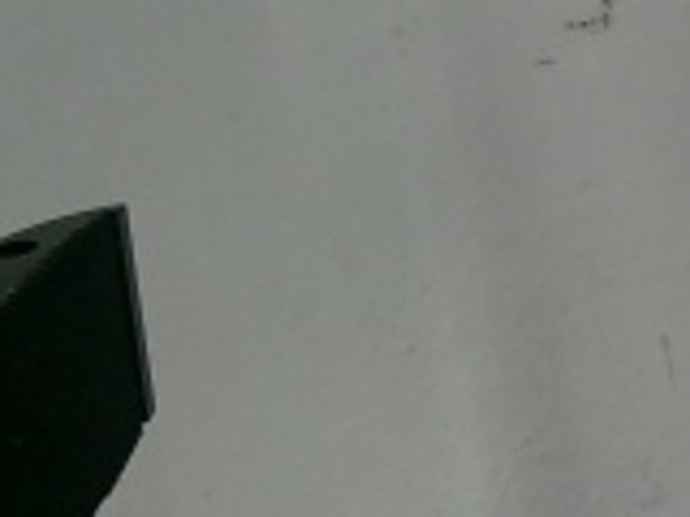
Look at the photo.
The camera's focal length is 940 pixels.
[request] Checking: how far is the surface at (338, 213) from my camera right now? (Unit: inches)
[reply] 10 in
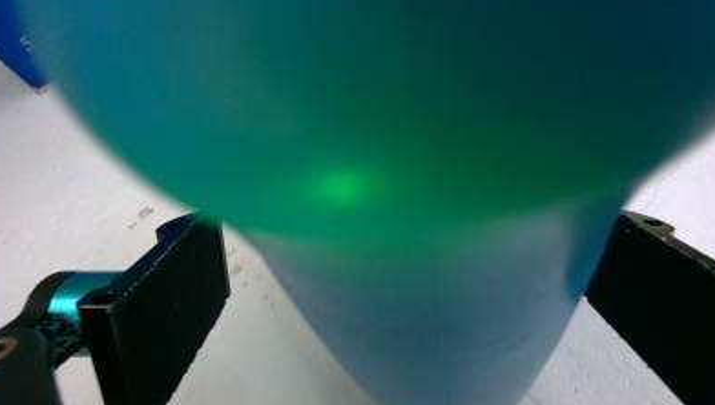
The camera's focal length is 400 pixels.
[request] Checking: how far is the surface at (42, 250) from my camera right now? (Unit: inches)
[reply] 9 in
